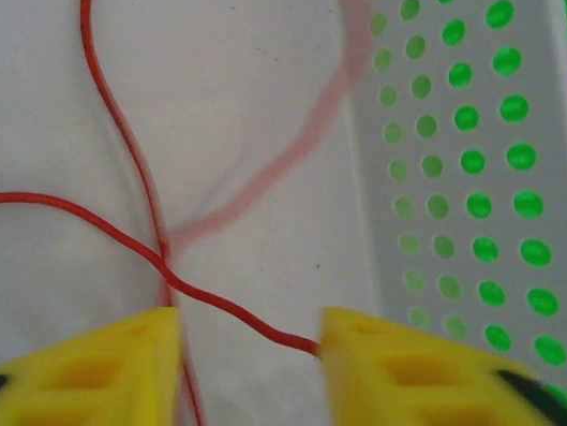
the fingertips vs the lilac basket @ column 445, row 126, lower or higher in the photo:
Lower.
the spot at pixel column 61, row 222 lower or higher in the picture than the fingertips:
Higher.
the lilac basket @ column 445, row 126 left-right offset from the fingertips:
Right: 0.07 meters.
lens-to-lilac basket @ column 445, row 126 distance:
0.14 meters.
